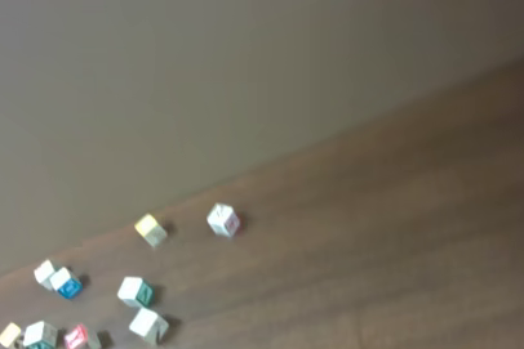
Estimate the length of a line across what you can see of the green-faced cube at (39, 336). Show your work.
Actual span ≈ 4.1 cm
Endpoints: (25, 335), (56, 339)
Apparent span = √((56 - 25)² + (339 - 335)²) = 31 px
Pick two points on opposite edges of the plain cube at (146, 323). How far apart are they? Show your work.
Actual span ≈ 4.0 cm
Endpoints: (136, 317), (163, 335)
Apparent span = √((163 - 136)² + (335 - 317)²) = 32 px
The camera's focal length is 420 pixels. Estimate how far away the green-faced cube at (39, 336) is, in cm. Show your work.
Distance from the camera = focal length × actual span / apparent span = 420 × 4.1 / 31 = 55.5 cm
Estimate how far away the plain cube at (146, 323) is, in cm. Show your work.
Distance from the camera = focal length × actual span / apparent span = 420 × 4.0 / 32 = 52.5 cm
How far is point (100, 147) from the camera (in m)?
0.594
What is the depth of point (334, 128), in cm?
62.2
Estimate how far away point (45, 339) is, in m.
0.576
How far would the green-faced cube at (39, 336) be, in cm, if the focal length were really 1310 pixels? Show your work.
Distance from the camera = focal length × actual span / apparent span = 1310 × 4.1 / 31 = 173.3 cm
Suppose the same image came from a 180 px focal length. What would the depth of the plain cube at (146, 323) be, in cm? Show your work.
Distance from the camera = focal length × actual span / apparent span = 180 × 4.0 / 32 = 22.5 cm
